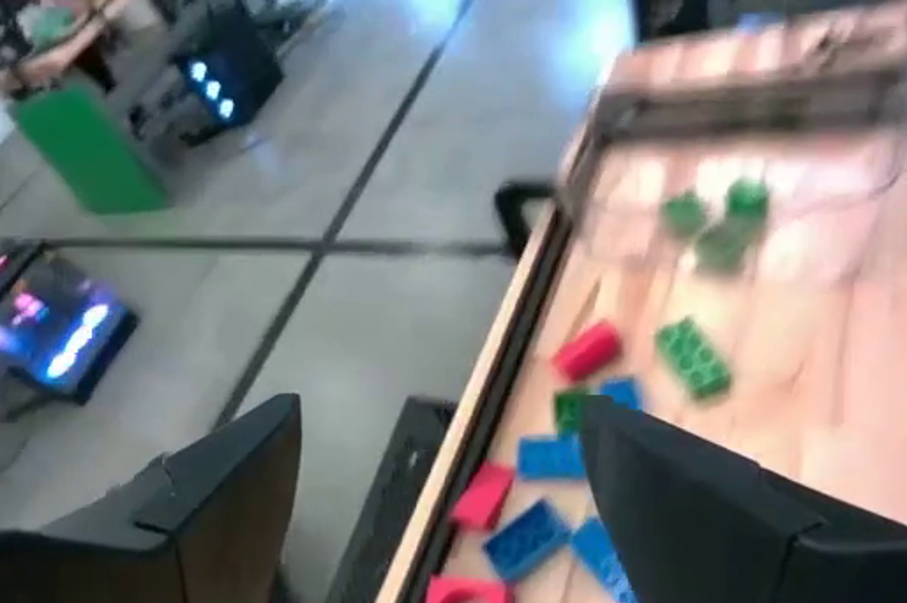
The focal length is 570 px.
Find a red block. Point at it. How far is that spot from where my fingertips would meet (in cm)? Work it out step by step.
Where the fingertips would meet: at (446, 422), depth ≈ 11.0 cm
Red block: at (593, 349), depth ≈ 49.4 cm
Ahead = object depth − fingertip depth = 49.4 − 11.0 = 38.4 cm
Right of the fingertips ≈ 16.3 cm
Down from the fingertips ≈ 0.5 cm
Straight-line distance = √(ahead² + right² + down²) = √(38.4² + 16.3² + 0.5²) = 41.7 cm
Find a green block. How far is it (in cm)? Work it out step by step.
Pixel: (696, 362)
Opposite edges: (668, 325), (719, 393)
Span in pixels = √((719 − 668)² + (393 − 325)²) = 85 px
Physical span ≈ 6.7 cm
Distance = focal length × physical span / span in pixels = 570 × 6.7 / 85 = 44.9 cm
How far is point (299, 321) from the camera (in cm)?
211.1
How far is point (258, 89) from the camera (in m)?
3.397
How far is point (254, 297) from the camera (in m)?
2.328
